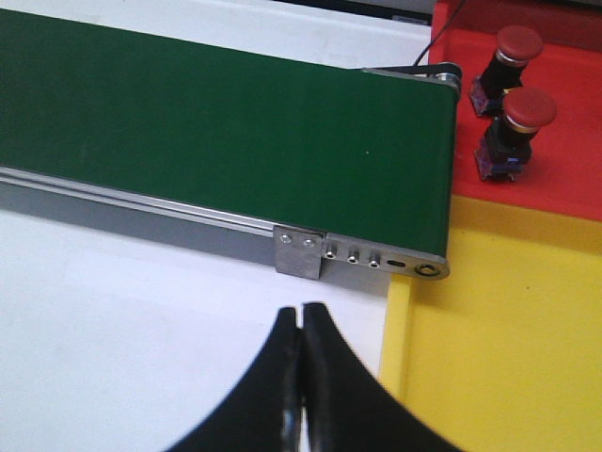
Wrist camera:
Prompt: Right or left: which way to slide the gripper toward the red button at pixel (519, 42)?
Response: right

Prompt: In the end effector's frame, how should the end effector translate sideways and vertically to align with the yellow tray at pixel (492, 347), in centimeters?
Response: 13.2cm right, 13.1cm down

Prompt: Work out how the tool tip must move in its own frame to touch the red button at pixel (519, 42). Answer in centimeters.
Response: 17.6cm right, 6.9cm up, 31.0cm forward

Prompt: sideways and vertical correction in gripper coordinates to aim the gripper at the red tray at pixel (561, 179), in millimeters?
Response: 222mm right, 42mm down

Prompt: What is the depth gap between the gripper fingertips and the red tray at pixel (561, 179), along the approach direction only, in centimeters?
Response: 29.2cm

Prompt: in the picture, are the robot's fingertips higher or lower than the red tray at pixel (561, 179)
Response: lower

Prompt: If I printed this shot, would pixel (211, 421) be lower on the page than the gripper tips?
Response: yep

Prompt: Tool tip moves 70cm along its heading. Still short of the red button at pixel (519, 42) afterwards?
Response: nope

